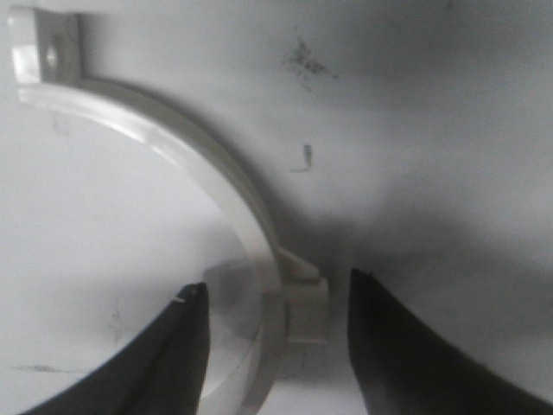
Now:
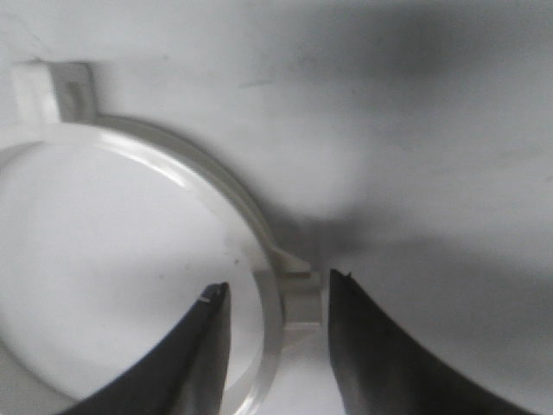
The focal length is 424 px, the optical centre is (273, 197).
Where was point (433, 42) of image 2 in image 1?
out of view
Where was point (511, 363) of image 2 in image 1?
out of view
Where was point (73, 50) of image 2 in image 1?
out of view
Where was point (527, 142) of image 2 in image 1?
out of view
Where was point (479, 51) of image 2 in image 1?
out of view
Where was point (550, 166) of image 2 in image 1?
out of view
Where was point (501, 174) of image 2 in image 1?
out of view
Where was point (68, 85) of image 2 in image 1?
moved
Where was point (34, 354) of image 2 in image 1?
out of view
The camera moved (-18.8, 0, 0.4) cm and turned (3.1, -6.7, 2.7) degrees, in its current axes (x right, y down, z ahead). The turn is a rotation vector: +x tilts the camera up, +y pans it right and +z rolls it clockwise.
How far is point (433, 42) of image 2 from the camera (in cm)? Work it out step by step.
In image 1: out of view, so can't triangulate
Depth by eye ≈ 12.5 cm
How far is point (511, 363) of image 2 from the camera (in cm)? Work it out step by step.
In image 1: out of view, so can't triangulate
Depth by eye ≈ 14.9 cm
